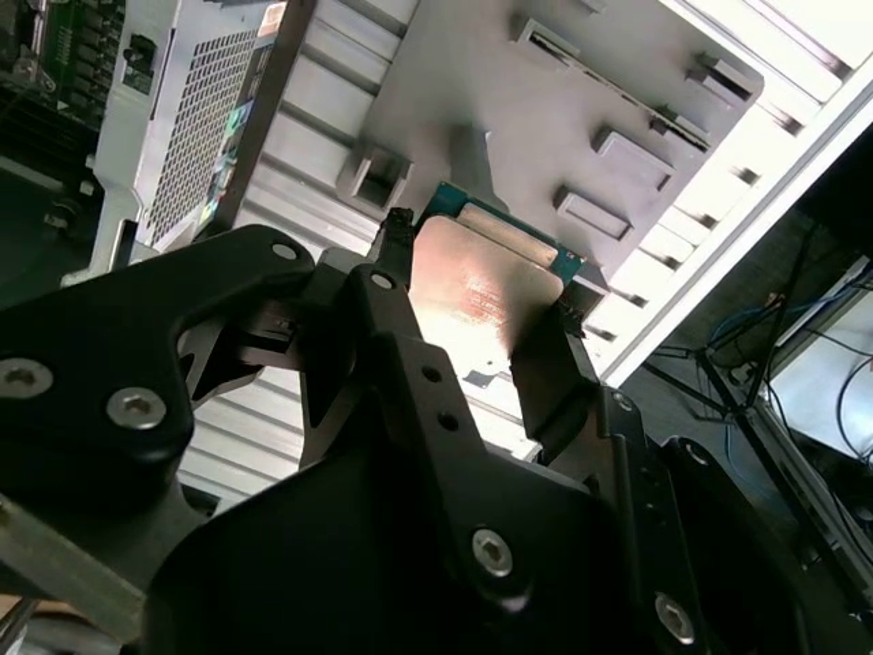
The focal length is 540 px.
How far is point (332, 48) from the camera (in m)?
0.346
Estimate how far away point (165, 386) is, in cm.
6.7
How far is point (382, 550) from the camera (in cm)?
6.5
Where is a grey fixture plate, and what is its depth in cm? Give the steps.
Position in the image: (459, 71)
Endpoints: (398, 56), (701, 164)
Span in the image = √((701 − 398)² + (164 − 56)²) = 322 px
Actual span ≈ 21.8 cm
Distance from the camera = focal length × actual span / span in the image = 540 × 21.8 / 322 = 36.6 cm
